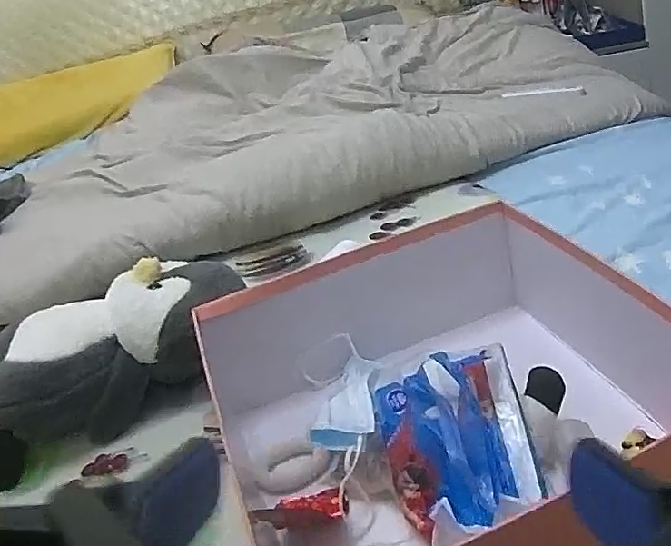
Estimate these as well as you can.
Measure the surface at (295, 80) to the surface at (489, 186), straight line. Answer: Straight line: 0.607 metres.
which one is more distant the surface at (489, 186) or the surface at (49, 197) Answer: The farther one is the surface at (49, 197).
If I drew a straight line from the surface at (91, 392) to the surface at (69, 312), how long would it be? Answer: 0.096 metres or so.
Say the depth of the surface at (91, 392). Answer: That's 0.617 metres.
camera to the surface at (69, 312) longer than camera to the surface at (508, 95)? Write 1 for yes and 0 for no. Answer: 0
